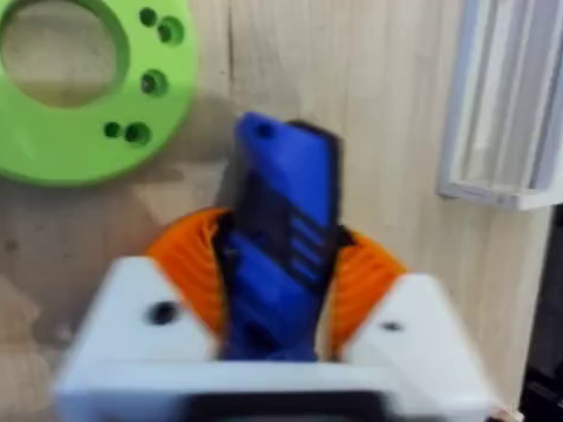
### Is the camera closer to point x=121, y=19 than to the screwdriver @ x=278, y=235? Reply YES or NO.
YES

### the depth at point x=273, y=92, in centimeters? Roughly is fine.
Approximately 20 cm

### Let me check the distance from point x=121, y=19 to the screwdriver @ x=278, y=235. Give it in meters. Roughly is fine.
Approximately 0.09 m

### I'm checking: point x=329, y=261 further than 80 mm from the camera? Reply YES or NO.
YES

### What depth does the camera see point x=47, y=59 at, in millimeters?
Approximately 142 mm

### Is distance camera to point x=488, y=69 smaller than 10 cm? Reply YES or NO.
NO

